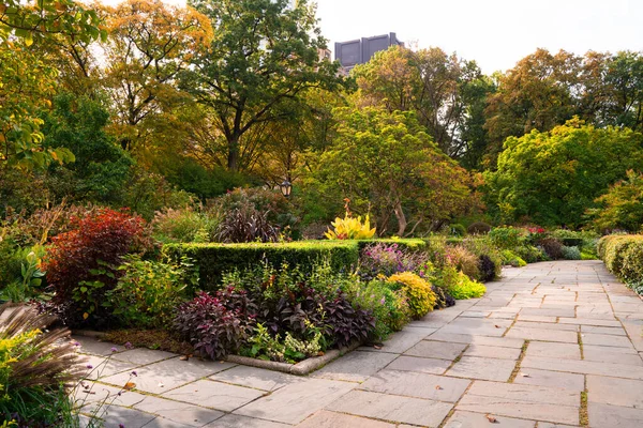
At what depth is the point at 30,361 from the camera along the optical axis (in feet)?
7.36

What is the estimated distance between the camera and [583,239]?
2089 centimetres

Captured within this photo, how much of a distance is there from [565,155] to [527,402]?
941 inches

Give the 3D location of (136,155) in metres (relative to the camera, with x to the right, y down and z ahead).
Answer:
(-7.25, -2.29, 18.45)

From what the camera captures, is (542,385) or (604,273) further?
(604,273)

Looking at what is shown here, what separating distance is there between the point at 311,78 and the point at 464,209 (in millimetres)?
9182

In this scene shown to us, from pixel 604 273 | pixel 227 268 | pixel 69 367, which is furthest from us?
pixel 604 273

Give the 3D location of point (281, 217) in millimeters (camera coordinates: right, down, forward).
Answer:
(-1018, 95, 11922)

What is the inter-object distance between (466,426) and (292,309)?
231 centimetres

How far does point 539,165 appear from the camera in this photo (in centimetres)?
2419

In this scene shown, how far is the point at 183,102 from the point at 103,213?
44.7 feet

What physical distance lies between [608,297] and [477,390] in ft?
19.1

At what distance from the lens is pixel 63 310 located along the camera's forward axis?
17.3ft

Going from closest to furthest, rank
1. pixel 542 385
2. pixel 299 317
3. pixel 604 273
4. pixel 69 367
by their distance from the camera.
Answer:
1. pixel 69 367
2. pixel 542 385
3. pixel 299 317
4. pixel 604 273

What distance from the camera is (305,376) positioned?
3979 mm

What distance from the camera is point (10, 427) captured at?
208 centimetres

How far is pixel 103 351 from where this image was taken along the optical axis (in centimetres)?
453

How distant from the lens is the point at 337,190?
1711cm

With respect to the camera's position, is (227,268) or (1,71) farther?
(227,268)

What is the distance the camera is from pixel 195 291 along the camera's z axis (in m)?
5.60

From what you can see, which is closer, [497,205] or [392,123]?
[392,123]

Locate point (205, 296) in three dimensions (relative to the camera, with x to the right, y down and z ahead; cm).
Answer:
(-119, 85, 480)

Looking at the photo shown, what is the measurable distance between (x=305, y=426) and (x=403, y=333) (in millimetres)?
2871
